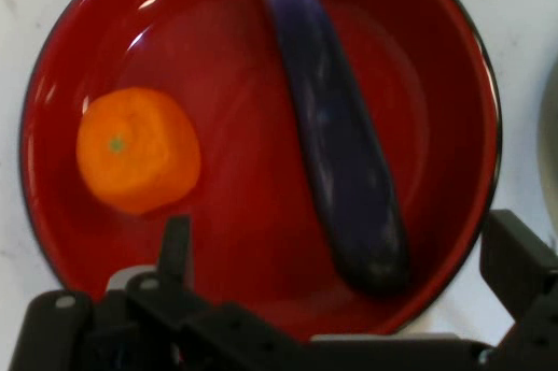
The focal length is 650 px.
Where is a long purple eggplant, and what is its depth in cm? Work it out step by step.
Location: (330, 114)
Endpoints: (296, 115), (362, 98)
Apparent size = sqrt((362 - 296)**2 + (115 - 98)**2) = 68 px
Real size ~ 3.4 cm
Depth = focal length * real size / apparent size = 650 * 3.4 / 68 = 32.5 cm
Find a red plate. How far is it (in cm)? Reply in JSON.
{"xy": [223, 1], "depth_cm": 38.8}
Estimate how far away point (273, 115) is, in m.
0.36
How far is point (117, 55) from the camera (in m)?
0.39
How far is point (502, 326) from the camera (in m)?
0.32
